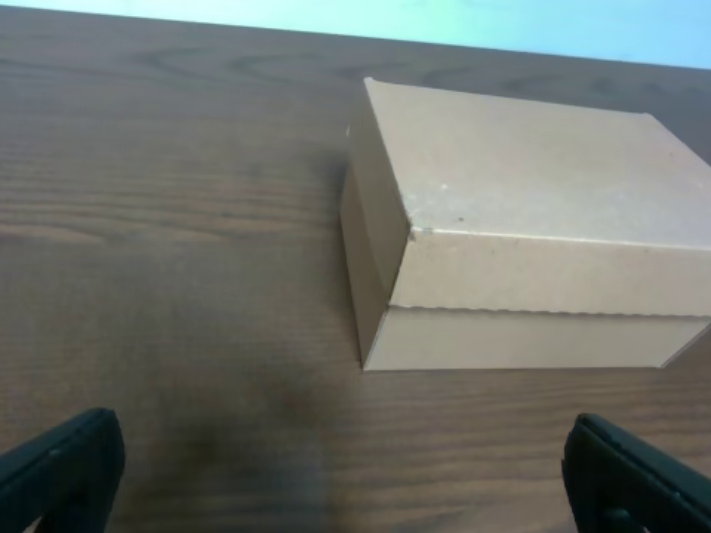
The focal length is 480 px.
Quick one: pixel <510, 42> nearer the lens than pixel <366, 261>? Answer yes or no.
No.
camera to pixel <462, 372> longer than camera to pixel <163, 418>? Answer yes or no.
Yes.
